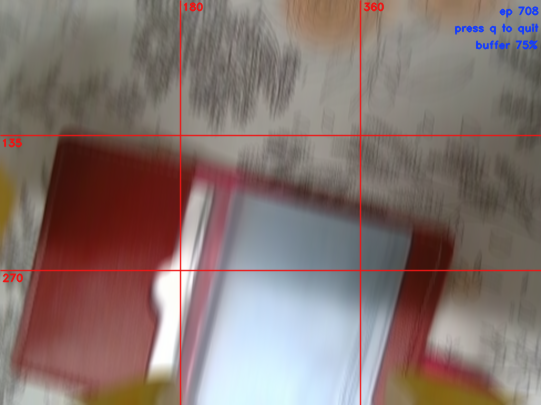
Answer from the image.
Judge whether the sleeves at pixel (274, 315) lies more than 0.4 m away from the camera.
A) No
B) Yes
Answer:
A) No
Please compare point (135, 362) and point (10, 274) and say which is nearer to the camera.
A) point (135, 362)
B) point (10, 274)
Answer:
A) point (135, 362)
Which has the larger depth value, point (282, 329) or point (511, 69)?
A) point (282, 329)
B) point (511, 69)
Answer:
A) point (282, 329)
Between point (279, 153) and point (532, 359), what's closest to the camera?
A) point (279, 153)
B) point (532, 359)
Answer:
B) point (532, 359)
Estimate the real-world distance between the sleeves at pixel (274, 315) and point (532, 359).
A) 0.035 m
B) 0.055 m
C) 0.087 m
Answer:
C) 0.087 m
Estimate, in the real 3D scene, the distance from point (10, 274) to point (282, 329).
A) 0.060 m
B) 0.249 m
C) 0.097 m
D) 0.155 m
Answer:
D) 0.155 m
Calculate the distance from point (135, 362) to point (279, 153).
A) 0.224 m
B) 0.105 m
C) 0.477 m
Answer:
B) 0.105 m
